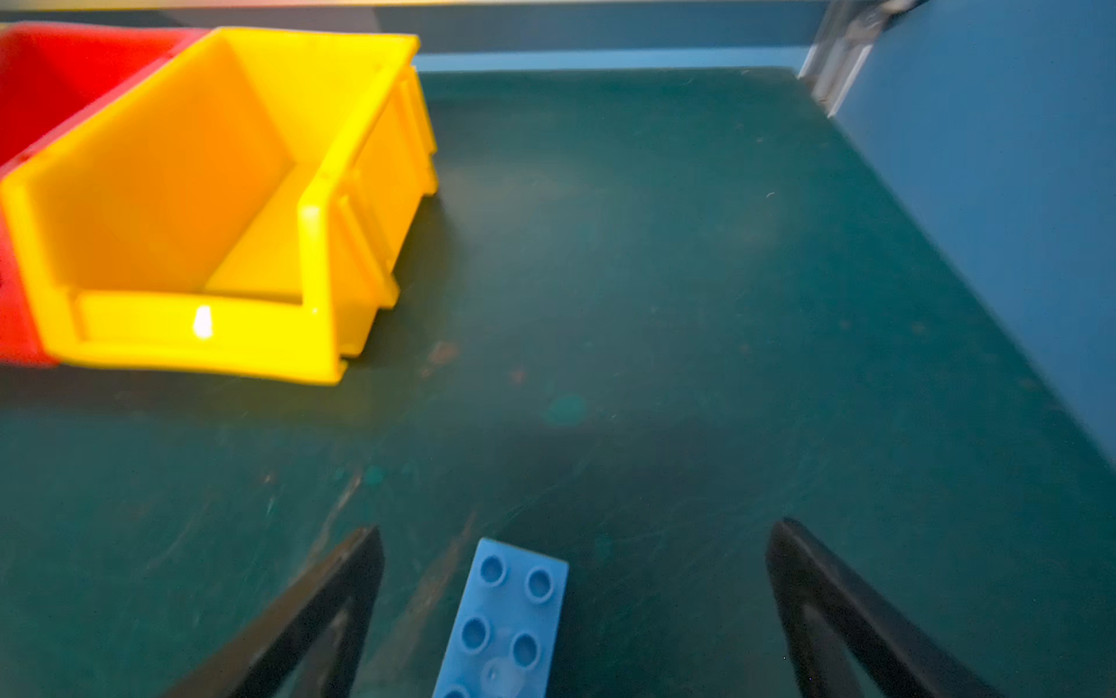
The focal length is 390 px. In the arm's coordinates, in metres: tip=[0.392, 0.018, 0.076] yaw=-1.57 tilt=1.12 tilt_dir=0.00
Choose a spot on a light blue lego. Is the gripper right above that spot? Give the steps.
Light blue lego: at (505, 626)
Where the gripper would land: (552, 578)
Error right in the image ≈ -0.015 m
Error up in the image ≈ -0.012 m
Image right, in the arm's axes = (cos(yaw), sin(yaw)) = (cos(-1.57), sin(-1.57)) = (0.001, -1.000)
Image up, in the arm's axes = (-sin(yaw), cos(yaw)) = (1.000, 0.001)
Move = error right × image right + error up × image up = -0.015 × (0.001, -1.000) + (-0.012) × (1.000, 0.001) = (-0.012, 0.015) m
Goal = tip + move = (0.392, 0.018) + (-0.012, 0.015) = (0.380, 0.033) m
Distance to move = √((-0.012)² + 0.015²) = 0.019 m
Lined up (within 0.02 m)? 0.019 < 0.02, so yes
